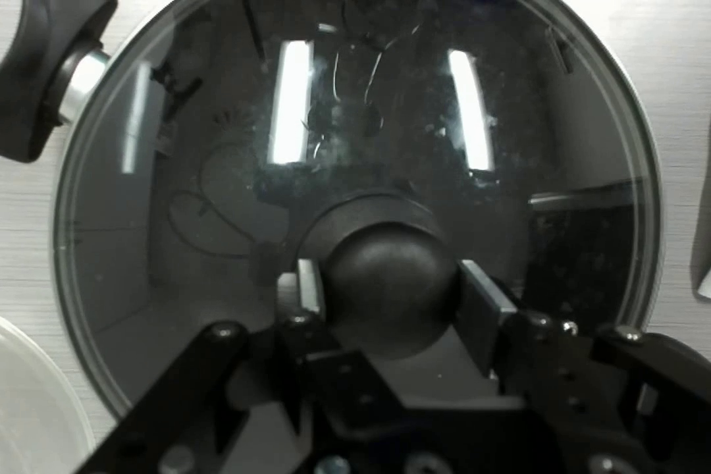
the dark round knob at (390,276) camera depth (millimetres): 148
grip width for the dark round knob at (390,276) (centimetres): 4.0
